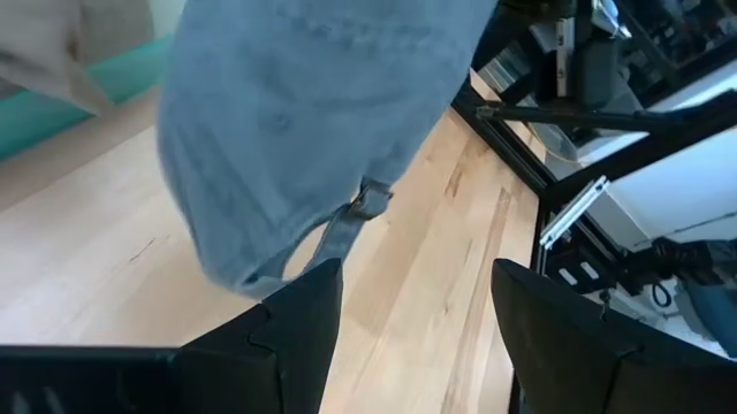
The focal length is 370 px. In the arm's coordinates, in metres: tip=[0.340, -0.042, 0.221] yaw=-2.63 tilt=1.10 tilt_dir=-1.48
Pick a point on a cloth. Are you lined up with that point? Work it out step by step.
Cloth: at (42, 67)
Going straight down, the gripper lands at: (186, 382)
Offset right in the image: about -0.129 m
Offset up in the image: about 0.113 m
Image right, in the arm's axes = (cos(yaw), sin(yaw)) = (cos(-2.63), sin(-2.63)) = (-0.872, -0.490)
Image up, in the arm's axes = (-sin(yaw), cos(yaw)) = (0.490, -0.872)
Move = offset right * image right + offset up * image up = -0.129 * (-0.872, -0.490) + 0.113 * (0.490, -0.872) = (0.168, -0.035) m
New position = tip + move = (0.340, -0.042) + (0.168, -0.035) = (0.508, -0.077) m
Length of the move = sqrt(0.168^2 + (-0.035)^2) = 0.172 m
Lined up (within 0.02 m)? 0.172 >= 0.02, so no
